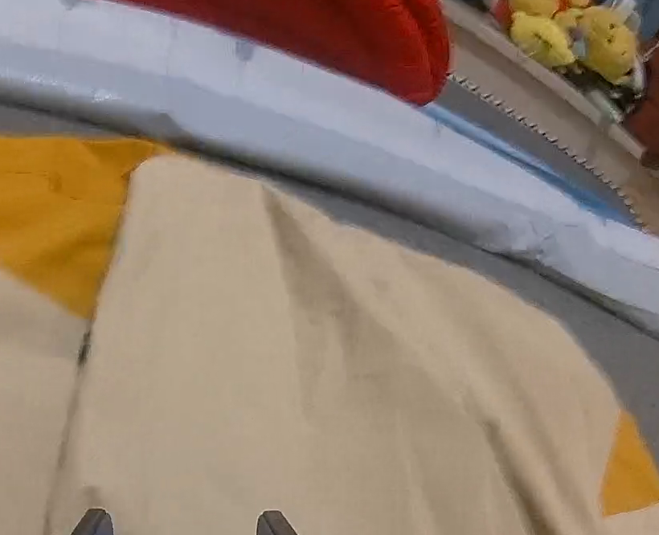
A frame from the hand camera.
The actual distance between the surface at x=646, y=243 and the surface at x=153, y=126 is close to 776 mm.
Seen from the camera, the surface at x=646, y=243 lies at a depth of 855 mm.
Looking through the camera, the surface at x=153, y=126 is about 411 mm away.
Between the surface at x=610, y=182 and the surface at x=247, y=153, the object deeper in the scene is the surface at x=610, y=182.
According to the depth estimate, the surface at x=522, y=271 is 582 mm from the camera.
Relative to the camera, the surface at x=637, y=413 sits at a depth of 514 mm.
